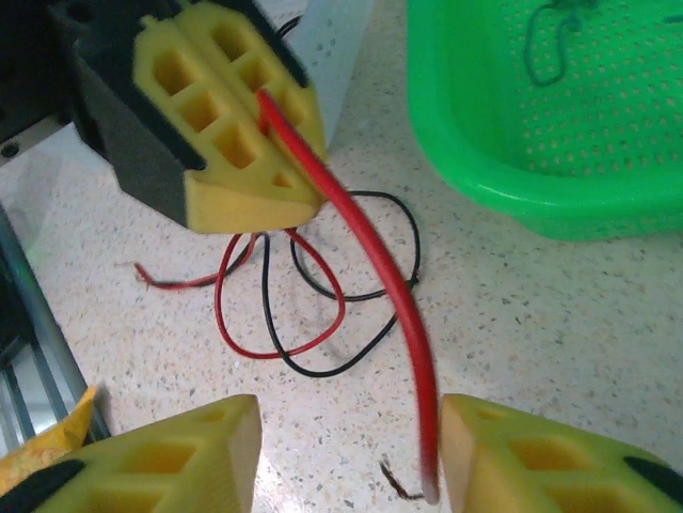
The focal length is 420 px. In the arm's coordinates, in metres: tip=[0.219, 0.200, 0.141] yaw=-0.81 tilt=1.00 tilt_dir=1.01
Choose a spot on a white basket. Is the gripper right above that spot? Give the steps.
White basket: pixel (333, 48)
Spot straight below the gripper: (447, 452)
Gap right in the picture: about -0.033 m
Gap up in the picture: about 0.231 m
Picture right, in the arm's axes = (cos(yaw), sin(yaw)) = (cos(-0.81), sin(-0.81)) = (0.689, -0.724)
Picture up, in the arm's axes = (-sin(yaw), cos(yaw)) = (0.724, 0.689)
Move = gap right * picture right + gap up * picture up = -0.033 * (0.689, -0.724) + 0.231 * (0.724, 0.689) = (0.145, 0.183) m
New position = tip + move = (0.219, 0.200) + (0.145, 0.183) = (0.364, 0.383) m
Distance to move = sqrt(0.145^2 + 0.183^2) = 0.233 m
Lined up (within 0.02 m)? 0.233 >= 0.02, so no
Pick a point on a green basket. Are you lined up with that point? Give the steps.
Green basket: pixel (577, 155)
Spot straight below the gripper: (447, 452)
Gap right in the picture: about 0.093 m
Gap up in the picture: about 0.148 m
Picture right, in the arm's axes = (cos(yaw), sin(yaw)) = (cos(-0.81), sin(-0.81)) = (0.689, -0.724)
Picture up, in the arm's axes = (-sin(yaw), cos(yaw)) = (0.724, 0.689)
Move = gap right * picture right + gap up * picture up = 0.093 * (0.689, -0.724) + 0.148 * (0.724, 0.689) = (0.171, 0.035) m
New position = tip + move = (0.219, 0.200) + (0.171, 0.035) = (0.390, 0.235) m
Distance to move = sqrt(0.171^2 + 0.035^2) = 0.175 m
Lined up (within 0.02 m)? 0.175 >= 0.02, so no
